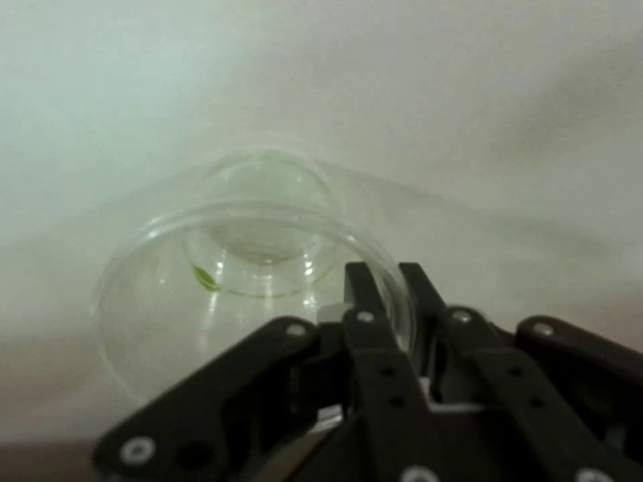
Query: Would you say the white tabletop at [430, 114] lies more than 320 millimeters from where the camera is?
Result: nope
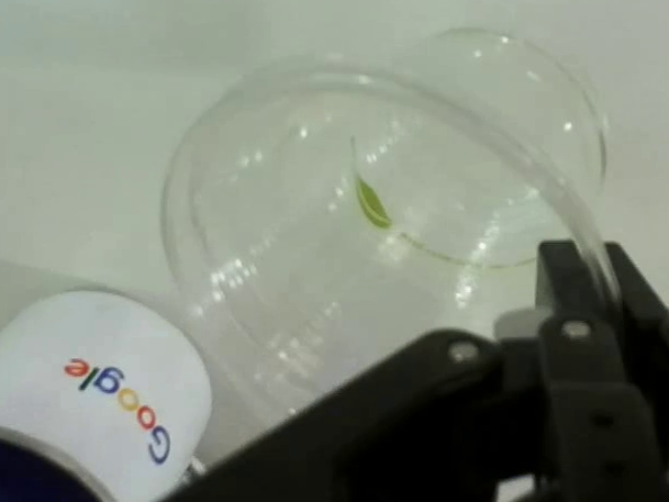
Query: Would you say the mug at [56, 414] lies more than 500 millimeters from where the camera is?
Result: nope
